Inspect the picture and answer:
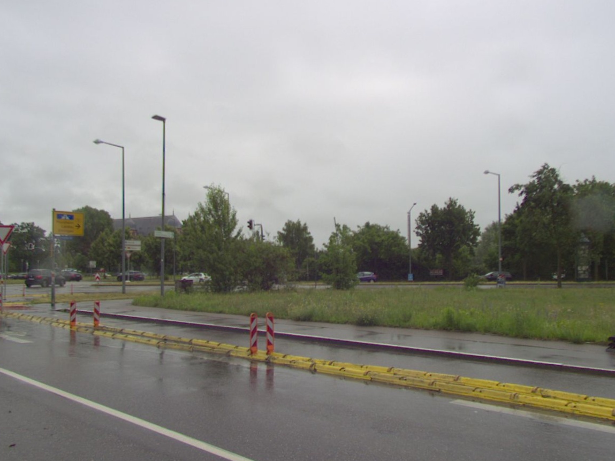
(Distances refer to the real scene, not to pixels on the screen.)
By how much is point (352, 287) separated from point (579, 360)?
82.9 ft

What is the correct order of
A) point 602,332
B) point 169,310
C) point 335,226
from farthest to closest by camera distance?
1. point 335,226
2. point 169,310
3. point 602,332

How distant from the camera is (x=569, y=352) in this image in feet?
35.4

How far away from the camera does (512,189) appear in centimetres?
4882

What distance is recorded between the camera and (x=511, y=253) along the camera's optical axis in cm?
7544

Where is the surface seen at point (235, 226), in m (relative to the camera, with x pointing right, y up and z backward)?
(-4.20, 0.21, -30.84)

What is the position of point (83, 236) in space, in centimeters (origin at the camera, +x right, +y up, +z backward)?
(-1087, -29, -2541)

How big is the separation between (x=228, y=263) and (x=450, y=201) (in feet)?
160

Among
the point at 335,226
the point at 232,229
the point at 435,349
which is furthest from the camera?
the point at 335,226

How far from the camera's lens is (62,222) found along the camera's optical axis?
24852mm

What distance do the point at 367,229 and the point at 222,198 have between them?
4233cm

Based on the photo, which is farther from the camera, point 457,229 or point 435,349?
point 457,229

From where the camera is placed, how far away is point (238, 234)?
3032cm

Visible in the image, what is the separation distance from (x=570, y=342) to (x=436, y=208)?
61835 millimetres

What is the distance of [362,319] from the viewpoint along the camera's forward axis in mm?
13712

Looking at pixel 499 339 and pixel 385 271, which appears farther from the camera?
pixel 385 271

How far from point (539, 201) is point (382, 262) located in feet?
110

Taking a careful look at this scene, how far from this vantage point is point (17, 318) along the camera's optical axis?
18289mm

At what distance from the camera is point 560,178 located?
152 feet

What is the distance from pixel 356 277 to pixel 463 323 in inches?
954

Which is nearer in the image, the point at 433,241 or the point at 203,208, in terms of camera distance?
the point at 203,208

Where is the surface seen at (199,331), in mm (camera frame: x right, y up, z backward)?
(-2994, -2735, -14528)

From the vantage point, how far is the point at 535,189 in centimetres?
4670
